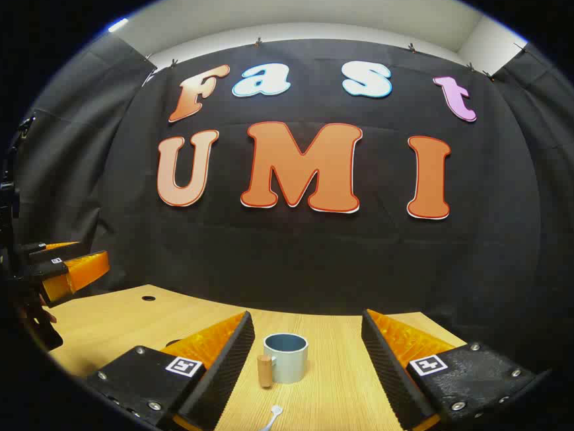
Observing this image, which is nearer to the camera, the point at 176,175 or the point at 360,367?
the point at 360,367

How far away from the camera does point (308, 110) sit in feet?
2.011

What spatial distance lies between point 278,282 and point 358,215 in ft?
1.109

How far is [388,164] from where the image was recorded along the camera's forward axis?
56.0 cm

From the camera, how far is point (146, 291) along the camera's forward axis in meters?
0.649

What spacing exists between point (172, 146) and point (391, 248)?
0.896 meters

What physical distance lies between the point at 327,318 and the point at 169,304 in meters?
0.519

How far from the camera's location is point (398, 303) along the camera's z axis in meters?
0.560

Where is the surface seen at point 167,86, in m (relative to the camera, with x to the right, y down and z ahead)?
(-0.645, -0.766, 0.768)

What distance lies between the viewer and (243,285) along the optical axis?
657 millimetres

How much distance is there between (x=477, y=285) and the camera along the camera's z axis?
0.484 metres

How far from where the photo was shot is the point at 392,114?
55.9cm

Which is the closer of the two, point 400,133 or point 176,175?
point 400,133

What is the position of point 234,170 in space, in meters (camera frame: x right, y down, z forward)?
(-0.171, -0.164, 0.653)

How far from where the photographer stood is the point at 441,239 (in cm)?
52.4

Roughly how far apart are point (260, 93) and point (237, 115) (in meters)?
0.129

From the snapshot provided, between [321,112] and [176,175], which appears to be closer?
[321,112]
